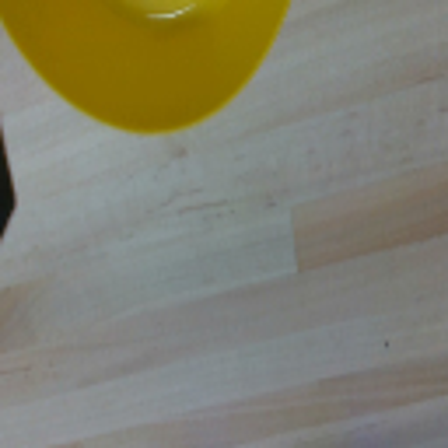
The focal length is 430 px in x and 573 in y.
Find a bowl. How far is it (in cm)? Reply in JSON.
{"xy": [166, 54], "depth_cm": 18.5}
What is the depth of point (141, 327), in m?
0.271
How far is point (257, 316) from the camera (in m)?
0.269
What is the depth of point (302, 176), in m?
0.227
